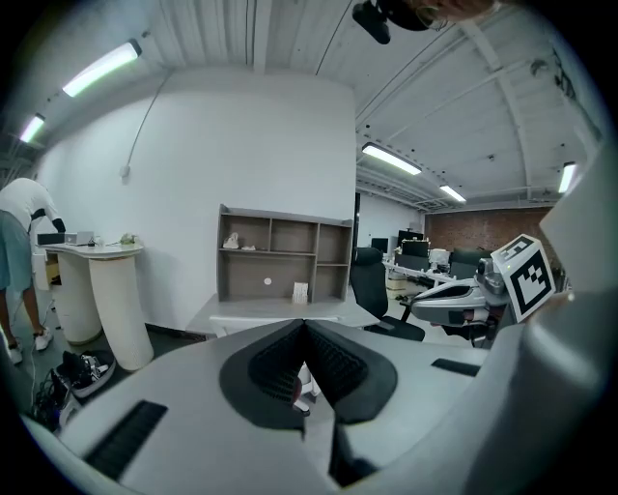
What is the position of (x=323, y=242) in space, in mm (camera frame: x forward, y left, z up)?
(1097, -132, 37)

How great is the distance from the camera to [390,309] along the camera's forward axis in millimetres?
2420

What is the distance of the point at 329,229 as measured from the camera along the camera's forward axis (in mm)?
1099

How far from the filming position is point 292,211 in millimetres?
1021

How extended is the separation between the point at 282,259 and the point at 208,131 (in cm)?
113.3

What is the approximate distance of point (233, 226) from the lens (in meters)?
0.916

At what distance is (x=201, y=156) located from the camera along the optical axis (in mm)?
812

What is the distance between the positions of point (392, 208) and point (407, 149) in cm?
264.7

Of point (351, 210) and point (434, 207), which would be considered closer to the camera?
point (351, 210)

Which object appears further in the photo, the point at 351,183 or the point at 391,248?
the point at 391,248

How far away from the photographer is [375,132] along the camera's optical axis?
1.840 metres

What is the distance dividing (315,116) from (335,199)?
2.511 ft

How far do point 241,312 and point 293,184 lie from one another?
90.6 centimetres

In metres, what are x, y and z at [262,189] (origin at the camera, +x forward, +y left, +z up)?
(0.953, 0.308, 0.405)

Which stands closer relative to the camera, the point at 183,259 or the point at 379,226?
the point at 183,259

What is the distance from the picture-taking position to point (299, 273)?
1060 mm

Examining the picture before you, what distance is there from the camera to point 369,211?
4.207 meters

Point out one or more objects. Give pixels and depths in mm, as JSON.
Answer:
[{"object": "desk", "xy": [260, 307], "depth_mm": 823}]
